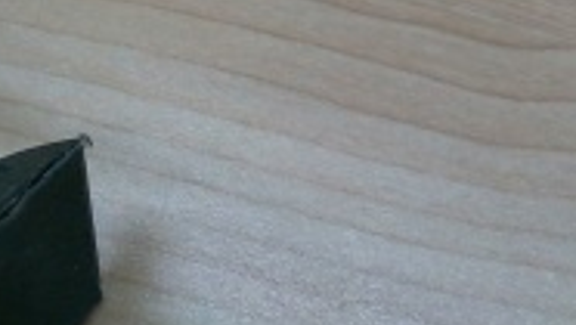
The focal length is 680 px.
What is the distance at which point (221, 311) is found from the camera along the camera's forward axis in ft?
0.322

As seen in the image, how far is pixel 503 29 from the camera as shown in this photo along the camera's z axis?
111 mm

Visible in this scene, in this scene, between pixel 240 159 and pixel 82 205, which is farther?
pixel 240 159

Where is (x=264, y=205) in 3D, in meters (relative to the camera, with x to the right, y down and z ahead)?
(-0.003, 0.006, 0.104)

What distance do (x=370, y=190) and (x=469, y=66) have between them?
0.028 meters

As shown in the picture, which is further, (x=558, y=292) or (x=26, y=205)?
(x=558, y=292)

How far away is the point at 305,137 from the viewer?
10.7cm

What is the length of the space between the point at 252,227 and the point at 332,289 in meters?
0.015

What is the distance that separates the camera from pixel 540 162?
0.333 feet

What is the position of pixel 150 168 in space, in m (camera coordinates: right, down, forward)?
(-0.021, 0.001, 0.108)

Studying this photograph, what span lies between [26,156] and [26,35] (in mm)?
47

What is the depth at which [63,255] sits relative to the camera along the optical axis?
0.261ft

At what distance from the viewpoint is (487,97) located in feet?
0.350

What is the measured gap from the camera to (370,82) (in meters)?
0.110

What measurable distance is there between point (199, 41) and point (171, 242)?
3.5cm

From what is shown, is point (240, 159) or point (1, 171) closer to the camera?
point (1, 171)

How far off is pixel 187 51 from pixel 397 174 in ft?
0.137

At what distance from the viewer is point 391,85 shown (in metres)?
0.109

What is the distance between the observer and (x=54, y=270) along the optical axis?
3.06 inches

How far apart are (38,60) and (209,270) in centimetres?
4.8

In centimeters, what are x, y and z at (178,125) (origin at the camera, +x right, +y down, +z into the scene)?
(-1.7, -0.6, 11.0)
